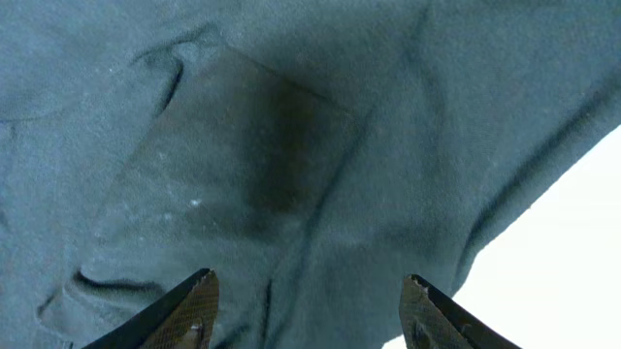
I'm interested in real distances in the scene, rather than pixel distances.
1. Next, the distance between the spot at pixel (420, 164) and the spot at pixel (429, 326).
About 6.6 cm
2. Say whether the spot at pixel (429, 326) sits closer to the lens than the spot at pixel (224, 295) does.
Yes
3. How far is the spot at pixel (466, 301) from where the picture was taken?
About 14.3 cm
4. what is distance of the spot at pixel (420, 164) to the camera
About 12.4 cm
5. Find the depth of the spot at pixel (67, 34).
About 14.6 cm
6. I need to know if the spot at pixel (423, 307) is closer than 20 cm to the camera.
Yes
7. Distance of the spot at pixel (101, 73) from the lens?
About 14.3 cm
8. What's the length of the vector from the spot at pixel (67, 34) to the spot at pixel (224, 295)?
About 14.1 cm
